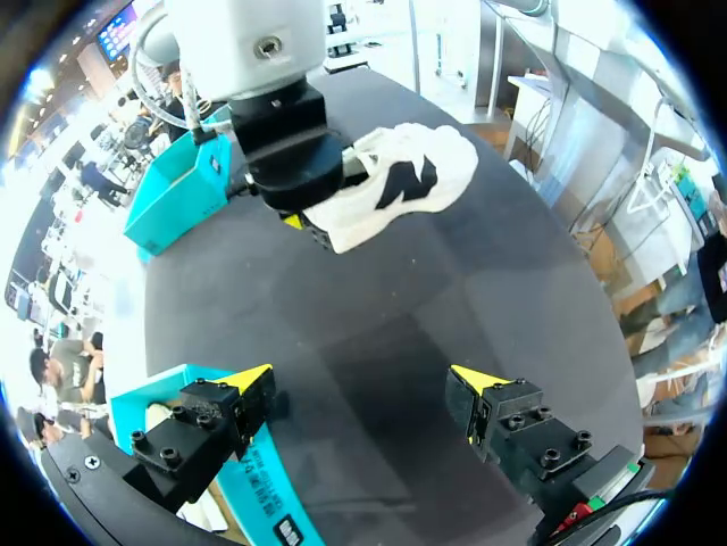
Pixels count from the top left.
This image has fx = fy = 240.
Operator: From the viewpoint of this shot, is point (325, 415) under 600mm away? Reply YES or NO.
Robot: YES
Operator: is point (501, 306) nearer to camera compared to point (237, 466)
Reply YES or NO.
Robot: NO
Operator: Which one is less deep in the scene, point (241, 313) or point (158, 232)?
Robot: Pretty sure it's point (241, 313).
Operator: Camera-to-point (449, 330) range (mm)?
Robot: Around 322mm.
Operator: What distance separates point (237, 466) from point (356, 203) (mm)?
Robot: Around 349mm.
